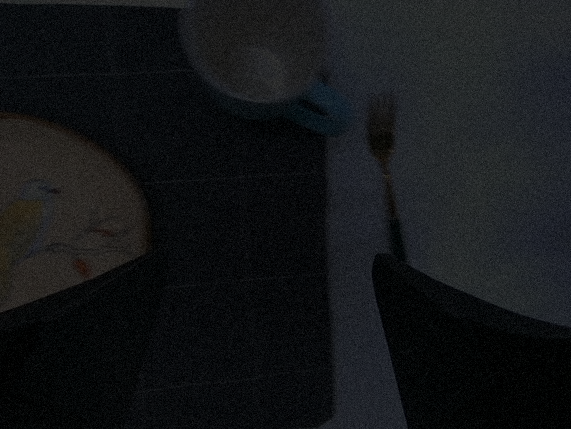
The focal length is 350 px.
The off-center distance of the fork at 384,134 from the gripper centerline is 0.09 m to the right.
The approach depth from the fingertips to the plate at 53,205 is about 0.10 m.
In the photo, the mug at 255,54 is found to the left of the gripper.
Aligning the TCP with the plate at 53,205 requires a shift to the left.
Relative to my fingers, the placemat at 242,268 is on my left.
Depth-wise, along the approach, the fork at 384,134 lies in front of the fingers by 0.17 m.
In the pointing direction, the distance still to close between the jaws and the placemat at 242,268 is 0.08 m.
